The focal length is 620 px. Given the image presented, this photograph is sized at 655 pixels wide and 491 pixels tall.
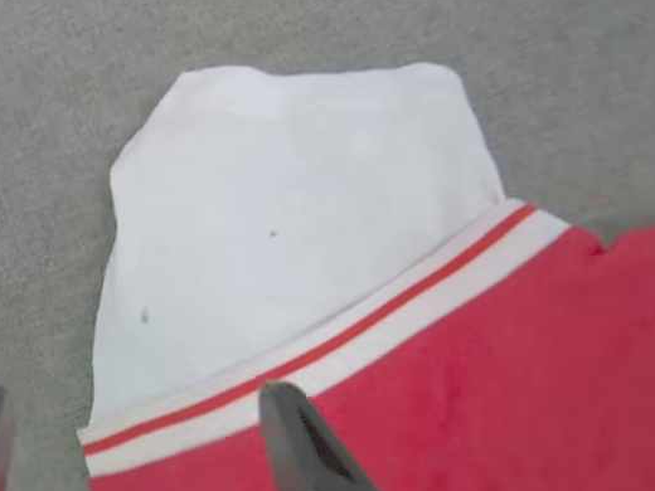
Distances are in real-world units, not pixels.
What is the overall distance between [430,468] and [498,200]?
0.100 metres

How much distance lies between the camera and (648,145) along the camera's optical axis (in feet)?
0.905

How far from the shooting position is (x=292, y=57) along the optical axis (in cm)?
26.5

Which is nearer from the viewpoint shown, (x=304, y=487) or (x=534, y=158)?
(x=304, y=487)

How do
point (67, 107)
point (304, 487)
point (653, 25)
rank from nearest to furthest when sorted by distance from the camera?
point (304, 487) → point (67, 107) → point (653, 25)

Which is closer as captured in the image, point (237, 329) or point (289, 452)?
point (289, 452)

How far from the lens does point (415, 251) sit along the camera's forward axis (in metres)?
0.233

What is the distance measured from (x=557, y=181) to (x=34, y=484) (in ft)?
0.703

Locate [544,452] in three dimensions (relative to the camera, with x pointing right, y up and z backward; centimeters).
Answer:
(6.6, -6.6, -21.6)

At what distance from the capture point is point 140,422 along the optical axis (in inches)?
7.51

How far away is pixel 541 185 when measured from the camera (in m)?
0.259

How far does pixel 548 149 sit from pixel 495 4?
0.071 metres

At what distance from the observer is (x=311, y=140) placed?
243 mm

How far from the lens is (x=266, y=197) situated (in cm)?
22.9

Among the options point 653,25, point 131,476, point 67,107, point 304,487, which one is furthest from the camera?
point 653,25

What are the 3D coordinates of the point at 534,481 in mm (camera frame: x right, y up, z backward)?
(63, -74, -212)

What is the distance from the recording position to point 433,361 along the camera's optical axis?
0.220 m

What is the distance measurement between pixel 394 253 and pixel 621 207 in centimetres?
8.7

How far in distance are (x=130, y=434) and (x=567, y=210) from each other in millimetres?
175

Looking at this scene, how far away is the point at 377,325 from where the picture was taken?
0.220 meters

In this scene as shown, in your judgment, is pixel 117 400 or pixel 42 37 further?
pixel 42 37

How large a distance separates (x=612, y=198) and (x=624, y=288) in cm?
3.9

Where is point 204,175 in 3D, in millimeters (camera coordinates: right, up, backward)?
(-44, 26, -226)
